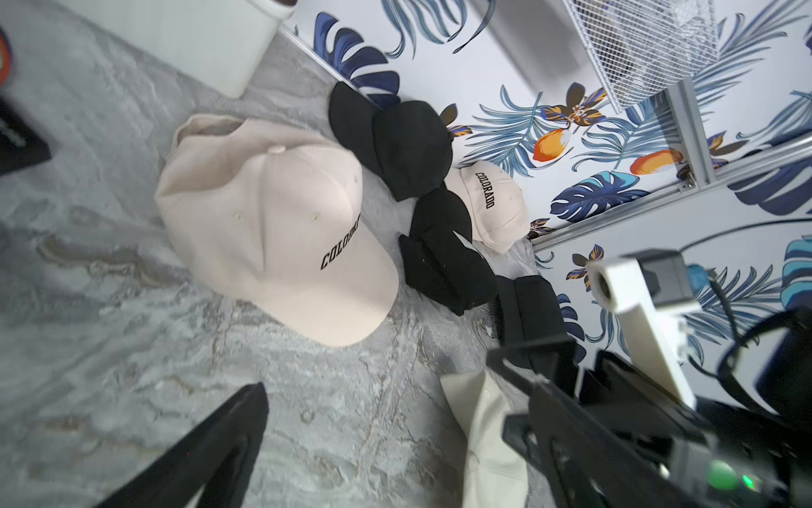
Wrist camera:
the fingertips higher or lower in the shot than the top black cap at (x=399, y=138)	lower
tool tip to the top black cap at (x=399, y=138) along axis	0.410 m
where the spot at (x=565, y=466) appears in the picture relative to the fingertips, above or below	below
